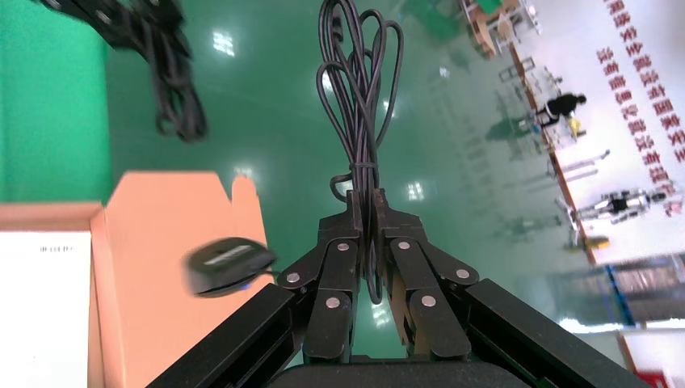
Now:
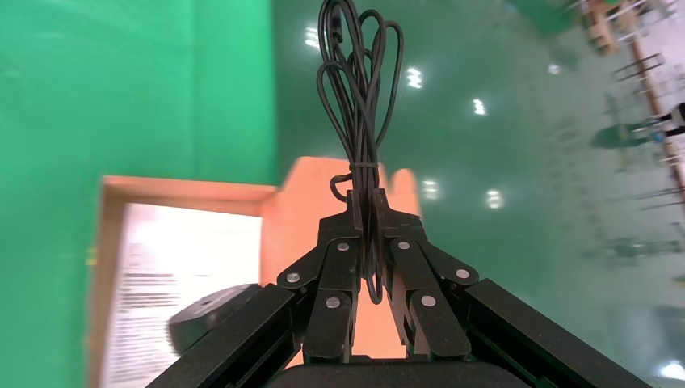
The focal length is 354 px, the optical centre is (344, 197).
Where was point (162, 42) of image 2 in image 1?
out of view
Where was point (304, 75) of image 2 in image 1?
[146, 94]
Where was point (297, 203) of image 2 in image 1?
[126, 215]
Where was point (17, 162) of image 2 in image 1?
out of view
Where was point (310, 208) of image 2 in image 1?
[144, 221]
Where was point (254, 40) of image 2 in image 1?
[86, 62]
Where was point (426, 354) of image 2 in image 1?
on the gripper
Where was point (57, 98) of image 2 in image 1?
out of view
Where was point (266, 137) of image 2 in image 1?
[103, 155]
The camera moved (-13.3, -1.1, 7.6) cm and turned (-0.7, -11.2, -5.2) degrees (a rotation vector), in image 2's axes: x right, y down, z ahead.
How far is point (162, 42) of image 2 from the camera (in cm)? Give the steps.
In image 1: out of view, so can't triangulate
Depth ~ 43.3 cm
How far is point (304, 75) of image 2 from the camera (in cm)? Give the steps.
In image 1: (146, 94)
Lens distortion: small
With the camera's turn undone = (146, 94) rotated by (0.7, 11.2, 5.2) degrees = (237, 85)
Parallax in x = 237 - 304 = -67 px
Pixels from centre = 237 - 344 = -107 px
Depth = (focal length * move right - pixels from centre * move ahead) / parallax = (354 * (-13.3) - (-107) * 7.6) / (-67) = (-4708.2 - (-813.2)) / (-67) = -3895 / (-67) = 58.1 cm
